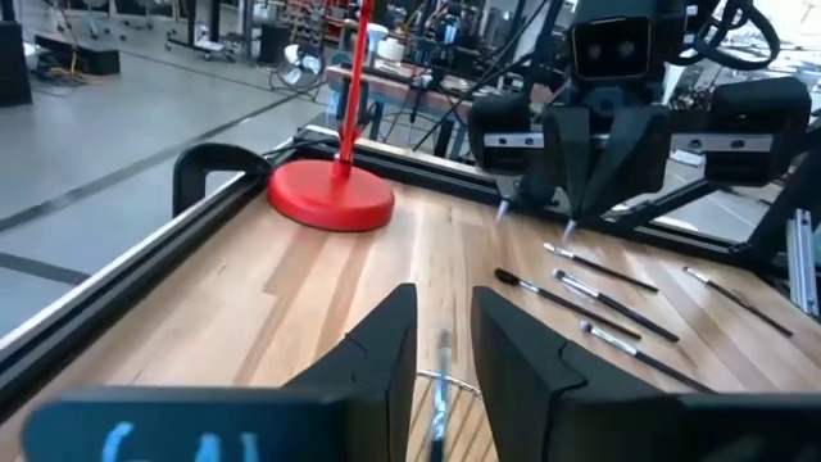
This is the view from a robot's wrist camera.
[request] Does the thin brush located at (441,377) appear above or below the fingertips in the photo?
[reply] below
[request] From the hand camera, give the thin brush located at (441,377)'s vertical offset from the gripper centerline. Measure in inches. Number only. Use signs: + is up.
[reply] -5.6
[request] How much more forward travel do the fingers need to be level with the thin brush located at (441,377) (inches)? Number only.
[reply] 5.8
